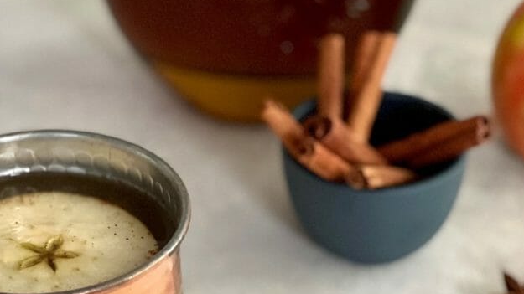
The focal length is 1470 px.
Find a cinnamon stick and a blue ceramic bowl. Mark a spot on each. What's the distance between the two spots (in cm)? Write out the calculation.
Cinnamon stick: pixel (437, 142), depth ~ 54.5 cm
Blue ceramic bowl: pixel (378, 207), depth ~ 54.2 cm
Difference in the image plane ~ 3.3 cm
Depth difference = 54.5 - 54.2 = 0.3 cm
Total distance = sqrt(difference in the image plane**2 + depth difference**2) = sqrt(3.3**2 + 0.3**2) = 3.3 cm
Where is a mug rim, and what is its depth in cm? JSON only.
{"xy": [65, 293], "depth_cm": 39.9}
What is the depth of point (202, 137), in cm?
64.8
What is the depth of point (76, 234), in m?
0.442
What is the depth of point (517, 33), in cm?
59.3
